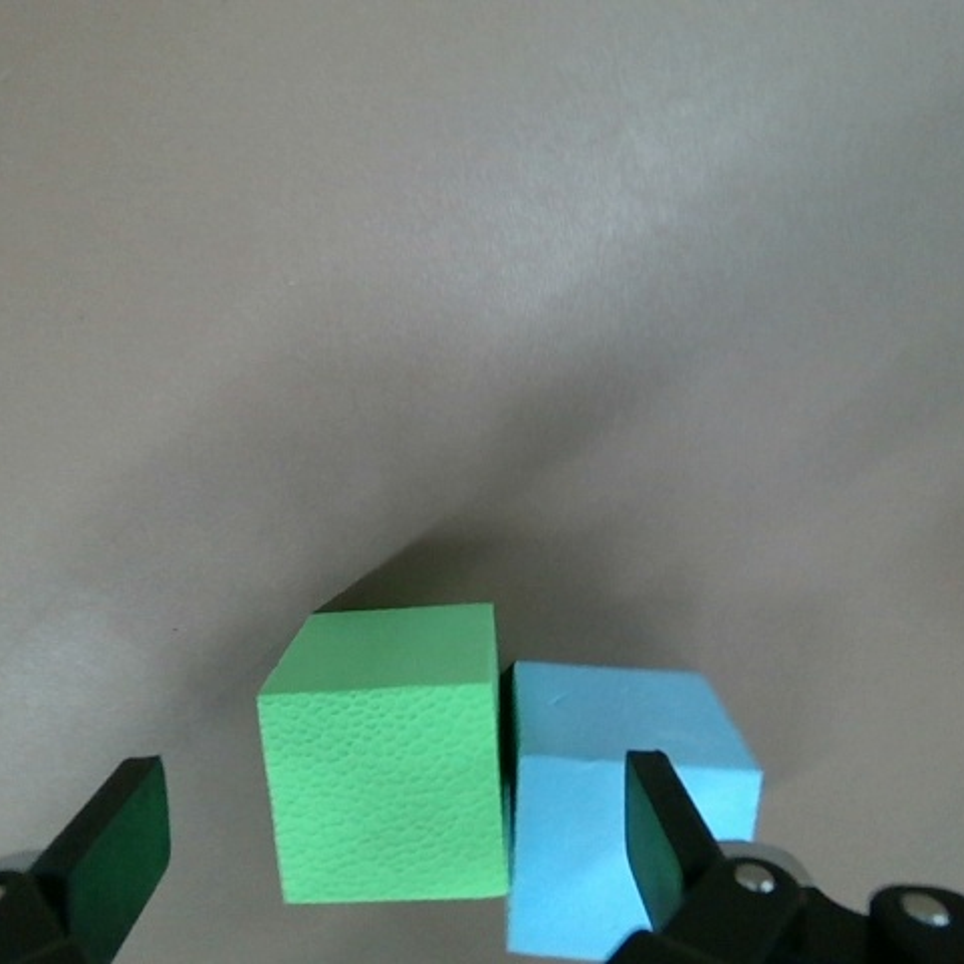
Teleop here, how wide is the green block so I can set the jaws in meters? Just about 0.059 m.
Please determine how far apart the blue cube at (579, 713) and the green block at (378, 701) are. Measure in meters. Approximately 0.062 m.
